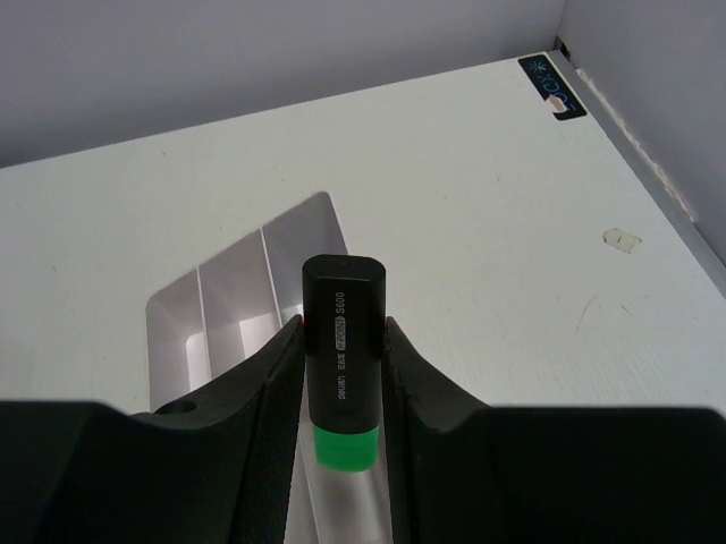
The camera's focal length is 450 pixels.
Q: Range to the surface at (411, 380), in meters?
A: 0.093 m.
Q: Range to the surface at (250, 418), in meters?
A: 0.072 m.
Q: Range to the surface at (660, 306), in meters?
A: 0.358 m.
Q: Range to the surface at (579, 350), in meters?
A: 0.345 m.
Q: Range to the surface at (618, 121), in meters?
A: 0.474 m.
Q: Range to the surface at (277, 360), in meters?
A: 0.106 m.
